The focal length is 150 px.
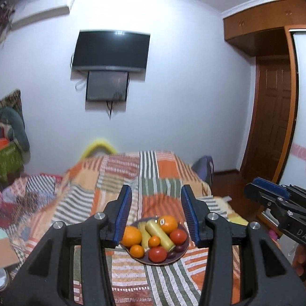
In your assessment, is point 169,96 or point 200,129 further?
point 200,129

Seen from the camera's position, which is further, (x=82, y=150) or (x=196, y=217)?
(x=82, y=150)

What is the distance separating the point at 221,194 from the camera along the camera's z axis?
1.63m

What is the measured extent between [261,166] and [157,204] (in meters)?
1.93

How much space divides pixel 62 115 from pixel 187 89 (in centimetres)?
135.3

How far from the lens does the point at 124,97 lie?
1.27m

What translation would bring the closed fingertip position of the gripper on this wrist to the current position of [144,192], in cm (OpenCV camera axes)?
(-4.3, 13.9, 47.9)

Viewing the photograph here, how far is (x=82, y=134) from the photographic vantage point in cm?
133.3

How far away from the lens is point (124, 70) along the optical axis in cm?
118.3

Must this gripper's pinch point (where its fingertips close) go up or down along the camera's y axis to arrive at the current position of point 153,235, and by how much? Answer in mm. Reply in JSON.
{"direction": "down", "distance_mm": 196}

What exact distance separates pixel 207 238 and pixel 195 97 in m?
1.70

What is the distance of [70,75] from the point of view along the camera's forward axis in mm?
1096

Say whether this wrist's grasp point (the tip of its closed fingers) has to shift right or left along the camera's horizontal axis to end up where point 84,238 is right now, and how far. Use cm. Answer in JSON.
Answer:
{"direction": "left", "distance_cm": 3.9}

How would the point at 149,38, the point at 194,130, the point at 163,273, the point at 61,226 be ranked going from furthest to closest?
1. the point at 194,130
2. the point at 149,38
3. the point at 163,273
4. the point at 61,226

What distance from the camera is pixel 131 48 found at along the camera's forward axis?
43.90 inches

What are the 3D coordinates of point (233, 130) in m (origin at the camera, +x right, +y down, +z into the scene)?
(1.177, -0.336, 1.875)

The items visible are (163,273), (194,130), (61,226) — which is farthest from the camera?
(194,130)

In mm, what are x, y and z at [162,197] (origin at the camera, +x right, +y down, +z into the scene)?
(40, 186, 589)

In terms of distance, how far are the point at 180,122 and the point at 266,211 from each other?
1376 mm

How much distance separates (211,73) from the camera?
58.65 inches

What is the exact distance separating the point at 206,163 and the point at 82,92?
1.55 metres

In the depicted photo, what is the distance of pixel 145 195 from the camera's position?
59.9 cm

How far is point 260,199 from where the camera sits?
119 mm

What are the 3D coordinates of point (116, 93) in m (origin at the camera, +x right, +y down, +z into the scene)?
(-0.342, -0.547, 1.236)

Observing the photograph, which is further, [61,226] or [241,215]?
[241,215]

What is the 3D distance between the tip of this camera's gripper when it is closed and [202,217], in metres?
0.06

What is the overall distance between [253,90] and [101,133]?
2234 mm
